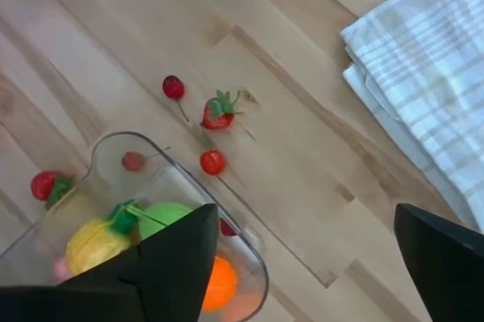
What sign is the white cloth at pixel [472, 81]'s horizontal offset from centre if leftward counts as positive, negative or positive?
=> negative
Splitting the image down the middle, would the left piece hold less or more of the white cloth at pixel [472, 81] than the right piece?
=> less
